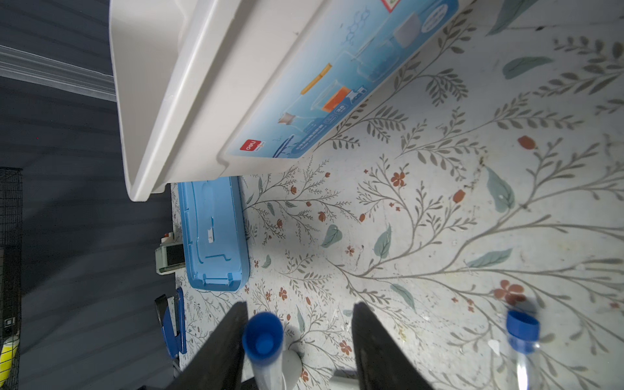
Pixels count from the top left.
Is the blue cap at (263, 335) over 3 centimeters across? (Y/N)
N.
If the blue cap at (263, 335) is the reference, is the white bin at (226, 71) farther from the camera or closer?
farther
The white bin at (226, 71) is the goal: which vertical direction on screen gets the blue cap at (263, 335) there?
up
